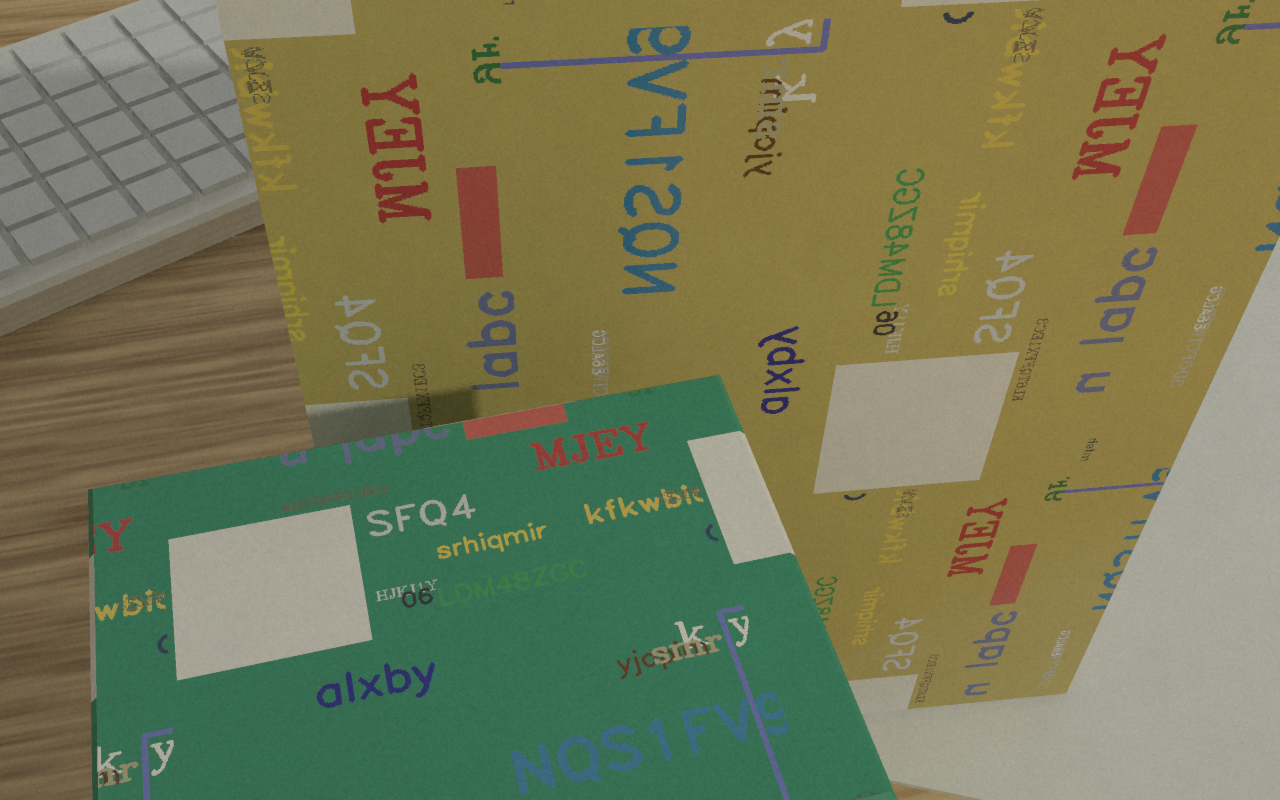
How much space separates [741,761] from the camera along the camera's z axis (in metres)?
0.160

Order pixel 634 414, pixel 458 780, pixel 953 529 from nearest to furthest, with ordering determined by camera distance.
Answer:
1. pixel 458 780
2. pixel 634 414
3. pixel 953 529

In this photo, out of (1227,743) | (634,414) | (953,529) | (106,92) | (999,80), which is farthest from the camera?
(106,92)

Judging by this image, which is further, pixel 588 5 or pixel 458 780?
pixel 588 5

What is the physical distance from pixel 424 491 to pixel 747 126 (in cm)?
7.6

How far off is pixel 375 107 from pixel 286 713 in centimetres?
8.9

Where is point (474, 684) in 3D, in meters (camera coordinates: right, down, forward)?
(-0.019, 0.033, 0.166)

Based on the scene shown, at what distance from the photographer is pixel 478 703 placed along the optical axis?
164 millimetres

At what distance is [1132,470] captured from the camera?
0.294 meters

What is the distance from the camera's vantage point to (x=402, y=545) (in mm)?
179

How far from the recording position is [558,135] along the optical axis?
21.3 cm

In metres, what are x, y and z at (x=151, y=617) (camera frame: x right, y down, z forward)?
(-0.058, 0.026, 0.171)

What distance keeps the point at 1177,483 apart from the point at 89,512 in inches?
12.54

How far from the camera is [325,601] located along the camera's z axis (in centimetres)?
17.3

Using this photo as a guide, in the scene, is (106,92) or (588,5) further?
(106,92)

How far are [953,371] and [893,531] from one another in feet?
0.159

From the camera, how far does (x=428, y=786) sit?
0.157 m

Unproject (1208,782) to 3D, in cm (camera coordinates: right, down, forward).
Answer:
(13.7, 9.2, 34.6)

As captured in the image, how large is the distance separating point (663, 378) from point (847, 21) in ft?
0.249

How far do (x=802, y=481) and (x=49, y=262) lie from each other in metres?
0.273

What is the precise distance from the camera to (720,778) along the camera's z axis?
15.9 cm

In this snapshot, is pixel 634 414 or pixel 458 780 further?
pixel 634 414

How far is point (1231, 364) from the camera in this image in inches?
17.38
